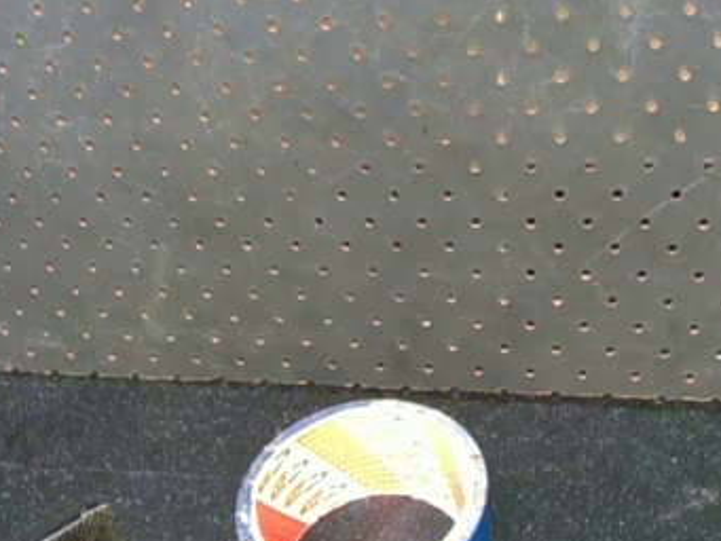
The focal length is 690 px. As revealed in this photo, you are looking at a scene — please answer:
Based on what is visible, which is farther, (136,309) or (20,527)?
(136,309)

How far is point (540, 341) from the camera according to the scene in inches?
12.98

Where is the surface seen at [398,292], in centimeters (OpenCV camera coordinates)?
(2.0, 1.1, 34.3)

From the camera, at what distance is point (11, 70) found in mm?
364

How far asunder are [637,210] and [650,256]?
0.90 inches

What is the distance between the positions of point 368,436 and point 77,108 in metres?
0.220

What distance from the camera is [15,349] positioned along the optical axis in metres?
0.423

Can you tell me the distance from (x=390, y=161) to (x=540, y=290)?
0.093 meters

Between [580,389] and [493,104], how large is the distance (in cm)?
14.5

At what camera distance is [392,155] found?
322mm

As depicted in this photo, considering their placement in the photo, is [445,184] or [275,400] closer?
[445,184]

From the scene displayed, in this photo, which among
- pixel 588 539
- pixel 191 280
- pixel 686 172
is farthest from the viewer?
pixel 191 280

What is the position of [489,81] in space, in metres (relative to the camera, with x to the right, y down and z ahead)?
(0.057, -0.082, 0.299)

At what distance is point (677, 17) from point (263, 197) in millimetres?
202

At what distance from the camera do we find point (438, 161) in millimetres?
317

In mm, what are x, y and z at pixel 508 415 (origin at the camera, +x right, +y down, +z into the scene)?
(73, 71, 332)

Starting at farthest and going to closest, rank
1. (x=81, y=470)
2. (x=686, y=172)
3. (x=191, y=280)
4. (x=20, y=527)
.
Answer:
(x=191, y=280)
(x=81, y=470)
(x=20, y=527)
(x=686, y=172)

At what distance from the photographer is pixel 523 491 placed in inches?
11.29

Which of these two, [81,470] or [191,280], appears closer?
[81,470]

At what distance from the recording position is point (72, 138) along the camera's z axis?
367mm

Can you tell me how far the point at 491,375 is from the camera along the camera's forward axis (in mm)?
343

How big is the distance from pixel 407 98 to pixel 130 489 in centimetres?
21.8

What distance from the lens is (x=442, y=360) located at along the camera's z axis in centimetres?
34.8
